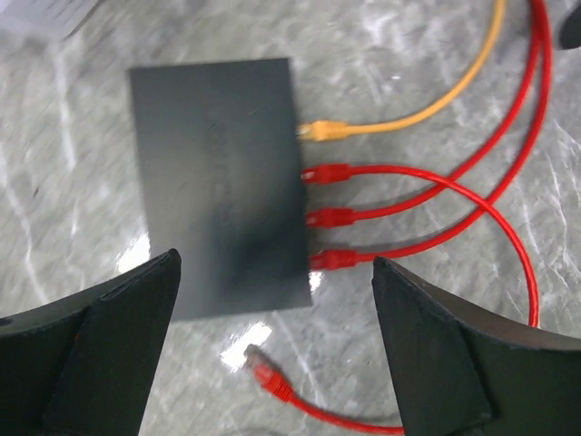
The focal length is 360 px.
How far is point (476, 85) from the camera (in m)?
0.256
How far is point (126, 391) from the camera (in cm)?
10.4
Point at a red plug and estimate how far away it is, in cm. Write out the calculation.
Location: (329, 173)
Edges: (301, 176), (350, 171)
Size in pixels = √((350 - 301)² + (176 - 171)²) = 49 px
Actual size ≈ 3.3 cm
Distance from the camera = focal length · actual size / size in pixels = 360 · 3.3 / 49 = 24.2 cm
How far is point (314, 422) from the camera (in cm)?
26.6
